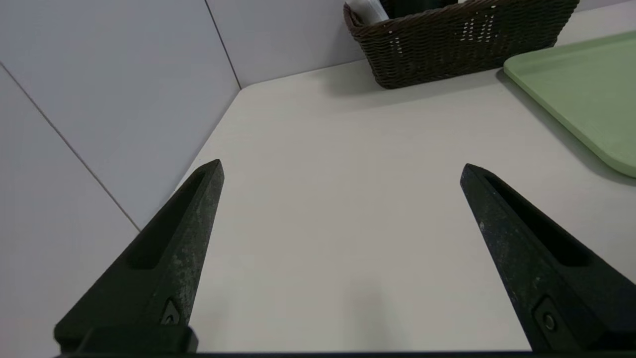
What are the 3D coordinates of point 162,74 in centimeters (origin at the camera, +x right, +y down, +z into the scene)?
(-20.1, -13.7, 41.2)

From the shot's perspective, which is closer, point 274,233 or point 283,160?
point 274,233

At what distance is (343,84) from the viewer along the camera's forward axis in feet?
1.736

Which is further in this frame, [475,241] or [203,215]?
[475,241]

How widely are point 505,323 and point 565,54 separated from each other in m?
0.397

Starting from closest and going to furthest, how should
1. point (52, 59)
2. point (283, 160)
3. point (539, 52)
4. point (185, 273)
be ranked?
1. point (185, 273)
2. point (52, 59)
3. point (283, 160)
4. point (539, 52)

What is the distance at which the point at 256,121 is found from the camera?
0.503m

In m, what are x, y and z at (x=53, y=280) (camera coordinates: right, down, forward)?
(-0.202, 0.076, 0.243)

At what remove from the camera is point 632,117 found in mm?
290

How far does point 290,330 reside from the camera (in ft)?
0.695

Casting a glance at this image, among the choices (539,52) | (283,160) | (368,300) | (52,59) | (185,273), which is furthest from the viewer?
(539,52)

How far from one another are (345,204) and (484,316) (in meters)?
0.144

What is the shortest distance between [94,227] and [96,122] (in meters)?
0.100

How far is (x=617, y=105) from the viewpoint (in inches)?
12.09

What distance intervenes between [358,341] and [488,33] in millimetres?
397

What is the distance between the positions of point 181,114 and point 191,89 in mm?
57

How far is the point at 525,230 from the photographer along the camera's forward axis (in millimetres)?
86

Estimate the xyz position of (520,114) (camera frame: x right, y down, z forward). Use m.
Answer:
(0.217, -0.071, 0.340)

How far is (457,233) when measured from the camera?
0.784 feet

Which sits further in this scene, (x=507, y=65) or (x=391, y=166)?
(x=507, y=65)

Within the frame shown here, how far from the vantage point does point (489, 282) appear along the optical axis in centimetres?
20.3

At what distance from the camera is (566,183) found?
0.250m

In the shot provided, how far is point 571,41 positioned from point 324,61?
1.269ft
